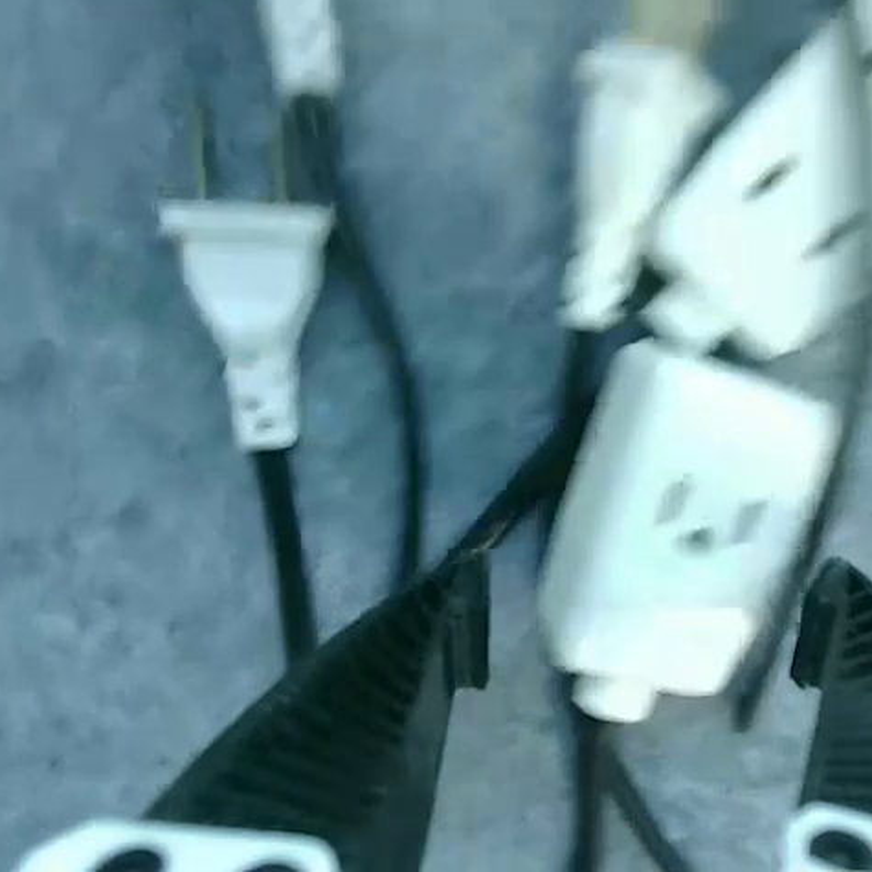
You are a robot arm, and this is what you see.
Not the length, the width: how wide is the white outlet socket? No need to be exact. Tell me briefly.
The width of the white outlet socket is 34 mm.
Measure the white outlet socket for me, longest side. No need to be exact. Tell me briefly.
The longest visible dimension of the white outlet socket is 56 mm.
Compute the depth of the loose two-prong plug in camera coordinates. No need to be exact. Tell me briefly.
The loose two-prong plug sits 124 mm from the camera.
